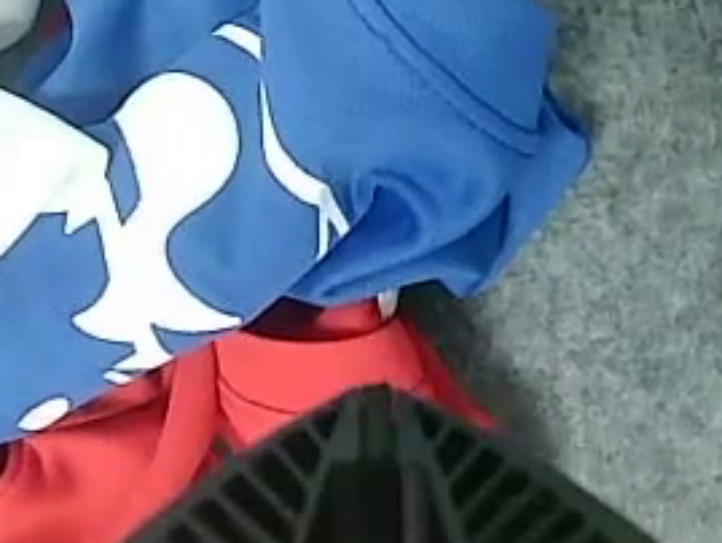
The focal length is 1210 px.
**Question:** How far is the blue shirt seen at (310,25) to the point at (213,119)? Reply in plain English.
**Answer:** The distance is about 3.2 centimeters.

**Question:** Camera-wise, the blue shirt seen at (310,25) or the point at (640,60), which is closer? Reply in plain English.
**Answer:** The blue shirt seen at (310,25) is nearer.

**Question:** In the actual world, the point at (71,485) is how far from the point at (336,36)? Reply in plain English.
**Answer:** Approximately 11.2 centimeters.

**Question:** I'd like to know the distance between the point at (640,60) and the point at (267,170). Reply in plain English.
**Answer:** 9.6 centimeters

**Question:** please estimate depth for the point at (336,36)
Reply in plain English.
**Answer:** It's roughly 22.5 centimeters from the lens.

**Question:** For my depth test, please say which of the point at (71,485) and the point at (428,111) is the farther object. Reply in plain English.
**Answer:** The point at (71,485) is the farther one.

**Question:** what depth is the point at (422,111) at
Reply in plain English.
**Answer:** Around 22.2 centimeters.

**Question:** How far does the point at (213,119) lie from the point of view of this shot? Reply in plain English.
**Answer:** Maybe 24.6 centimeters.

